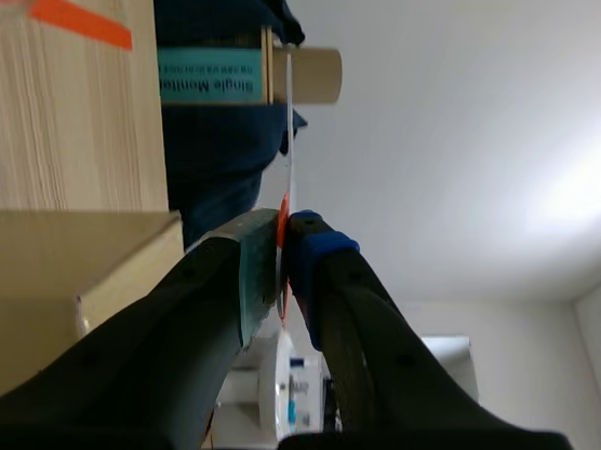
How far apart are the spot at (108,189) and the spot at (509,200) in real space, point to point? approx 5.0 feet
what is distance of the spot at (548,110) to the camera About 3.8 feet.
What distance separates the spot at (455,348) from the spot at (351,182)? It's about 5.1 feet.
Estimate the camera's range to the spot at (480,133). The depth is 4.1 feet.
